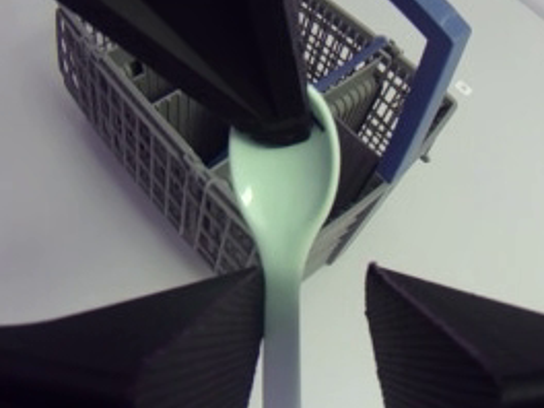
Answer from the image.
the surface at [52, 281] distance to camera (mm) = 291
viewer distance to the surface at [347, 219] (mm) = 230
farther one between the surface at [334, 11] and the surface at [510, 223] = surface at [510, 223]
